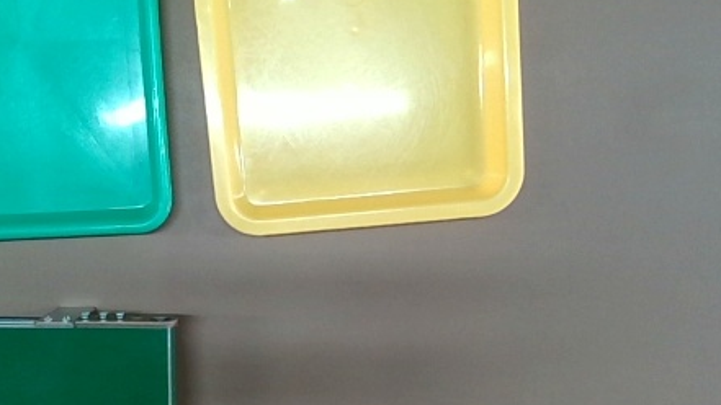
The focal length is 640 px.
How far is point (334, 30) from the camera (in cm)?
54.6
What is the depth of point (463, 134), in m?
0.56
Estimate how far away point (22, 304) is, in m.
0.58
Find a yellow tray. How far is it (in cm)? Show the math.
Location: (357, 5)
Edges: (201, 55), (517, 44)
Apparent size = √((517 − 201)² + (55 − 44)²) = 316 px
Physical size ≈ 26.4 cm
Depth = focal length × physical size / apparent size = 640 × 26.4 / 316 = 53.5 cm
